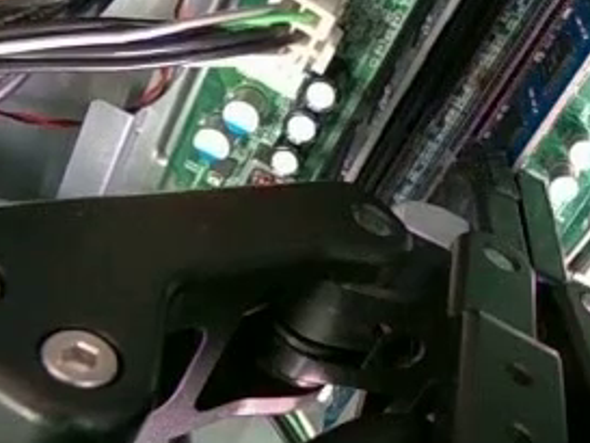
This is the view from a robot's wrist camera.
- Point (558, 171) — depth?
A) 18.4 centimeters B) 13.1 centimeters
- A
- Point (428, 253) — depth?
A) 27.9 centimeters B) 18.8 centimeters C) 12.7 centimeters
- C
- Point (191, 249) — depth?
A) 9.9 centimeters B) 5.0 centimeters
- A
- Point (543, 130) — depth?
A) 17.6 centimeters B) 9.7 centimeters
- A
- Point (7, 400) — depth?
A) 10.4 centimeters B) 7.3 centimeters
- B
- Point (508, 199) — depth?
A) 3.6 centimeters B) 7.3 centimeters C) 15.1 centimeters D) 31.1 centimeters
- C
